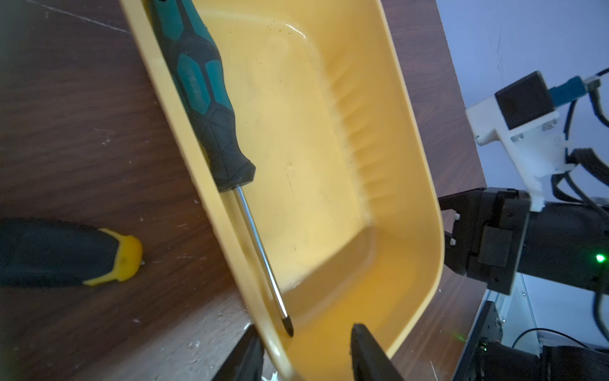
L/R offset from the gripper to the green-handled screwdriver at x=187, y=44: left by 6 cm
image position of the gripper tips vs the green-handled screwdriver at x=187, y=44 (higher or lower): lower
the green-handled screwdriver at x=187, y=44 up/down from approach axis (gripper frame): up by 11 cm
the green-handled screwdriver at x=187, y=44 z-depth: 11 cm
